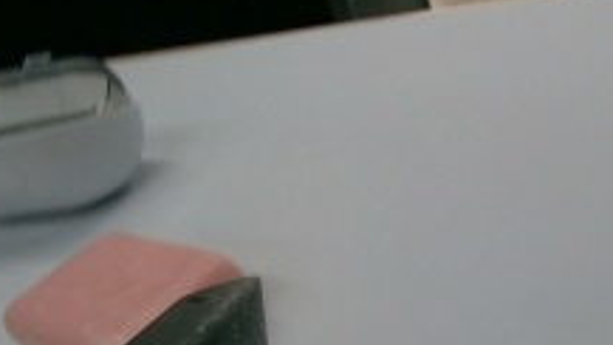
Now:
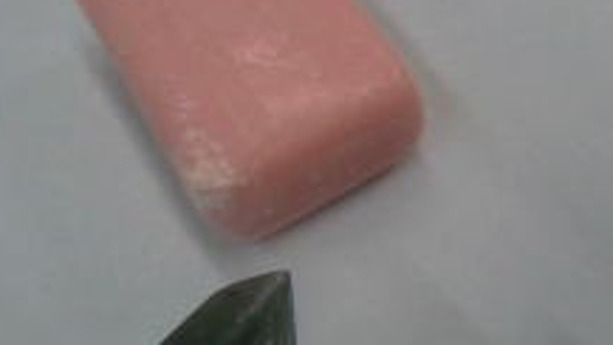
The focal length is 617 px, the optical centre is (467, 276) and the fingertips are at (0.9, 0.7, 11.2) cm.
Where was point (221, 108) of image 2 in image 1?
[113, 318]
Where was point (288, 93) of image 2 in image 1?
[156, 293]
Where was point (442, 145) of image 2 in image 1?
[281, 303]
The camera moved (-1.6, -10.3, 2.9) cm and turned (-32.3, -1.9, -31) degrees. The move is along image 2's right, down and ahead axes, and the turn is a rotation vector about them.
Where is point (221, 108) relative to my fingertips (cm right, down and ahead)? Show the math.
Same point in image 1: (113, 318)
Lens distortion: small
Without the rotation = (113, 318) rotated by (32.3, 1.9, 31) degrees = (202, -279)
Parallax in y = -279 - 108 = -387 px
Pixels from centre = -279 - 276 = -555 px
Depth = (focal length × move down - pixels from centre × move ahead) / parallax = (617 × (-10.3) - (-555) × 2.9) / (-387) = (-6355.1 - (-1609.5)) / (-387) = -4745.6 / (-387) = 12.3 cm
Right of the camera = (x - centre x) × depth / focal length = (221 - 467) × 12.3 / 617 = -4.9 cm
Down from the camera = (y - centre y) × depth / focal length = (108 - 276) × 12.3 / 617 = -3.3 cm
From the fingertips = (right, down, depth) - fingertips = (-4.9, -3.3, 12.3) - (0.9, 0.7, 11.2) = (-5.8, -4.0, 1.1) cm
Between the fingers? no
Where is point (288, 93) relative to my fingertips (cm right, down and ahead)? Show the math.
Same point in image 1: (156, 293)
Lens distortion: small
Without the rotation = (156, 293) rotated by (32.3, 1.9, 31) degrees = (258, -284)
Parallax in y = -284 - 93 = -377 px
Pixels from centre = -284 - 276 = -560 px
Depth = (focal length × move down - pixels from centre × move ahead) / parallax = (617 × (-10.3) - (-560) × 2.9) / (-377) = (-6355.1 - (-1624)) / (-377) = -4731.1 / (-377) = 12.5 cm
Right of the camera = (x - centre x) × depth / focal length = (288 - 467) × 12.5 / 617 = -3.6 cm
Down from the camera = (y - centre y) × depth / focal length = (93 - 276) × 12.5 / 617 = -3.7 cm
From the fingertips = (right, down, depth) - fingertips = (-3.6, -3.7, 12.5) - (0.9, 0.7, 11.2) = (-4.5, -4.4, 1.3) cm
Between the fingers? no
